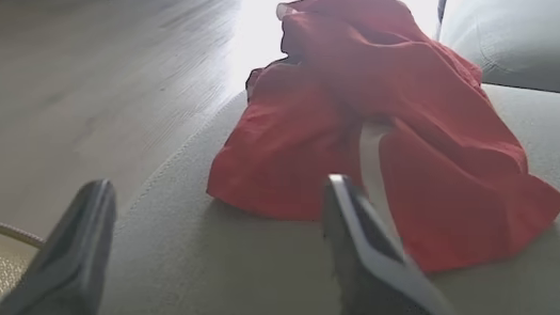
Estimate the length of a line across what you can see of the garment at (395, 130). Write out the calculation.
Real span ≈ 21.5 cm
Endpoints: (249, 81), (540, 179)
Span in the image = sqrt((540 - 249)^2 + (179 - 81)^2) = 307 px
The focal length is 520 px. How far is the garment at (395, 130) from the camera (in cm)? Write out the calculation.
Depth = focal length * real span / span in the image = 520 * 21.5 / 307 = 36.4 cm
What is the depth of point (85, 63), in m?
1.621
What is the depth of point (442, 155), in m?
0.307
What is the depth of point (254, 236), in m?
0.326
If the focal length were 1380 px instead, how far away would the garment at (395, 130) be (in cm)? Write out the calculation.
Depth = focal length * real span / span in the image = 1380 * 21.5 / 307 = 96.6 cm
